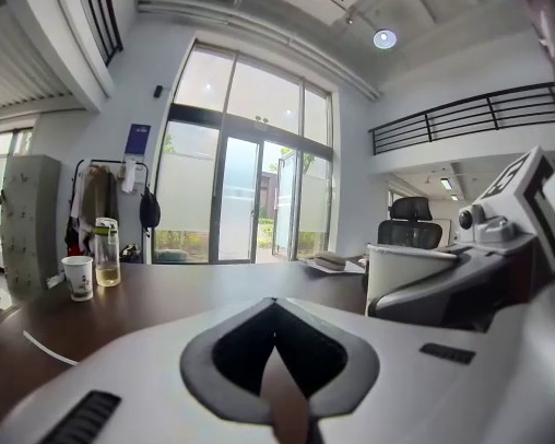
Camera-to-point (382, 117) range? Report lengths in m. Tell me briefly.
Estimated at 3.47 m.
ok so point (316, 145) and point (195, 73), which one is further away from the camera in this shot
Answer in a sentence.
The more distant is point (316, 145).
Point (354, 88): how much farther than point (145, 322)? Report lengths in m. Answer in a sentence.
Point (354, 88) is farther by 3.08 m.
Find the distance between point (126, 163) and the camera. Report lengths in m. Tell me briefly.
Approximately 1.48 m.
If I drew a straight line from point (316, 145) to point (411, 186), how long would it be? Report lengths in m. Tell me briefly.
Roughly 4.08 m in a straight line.
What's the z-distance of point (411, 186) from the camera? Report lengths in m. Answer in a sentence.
That's 4.76 m.
